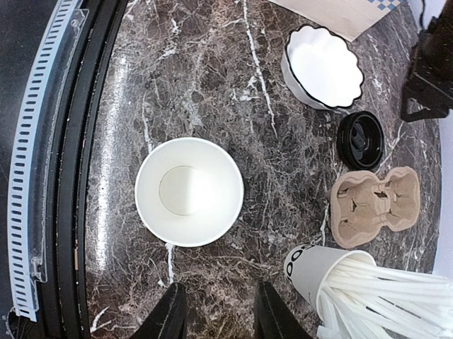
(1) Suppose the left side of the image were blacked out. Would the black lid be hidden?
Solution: No.
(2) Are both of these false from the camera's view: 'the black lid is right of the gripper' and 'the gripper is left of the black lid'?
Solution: No.
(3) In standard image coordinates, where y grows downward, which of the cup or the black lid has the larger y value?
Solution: The cup.
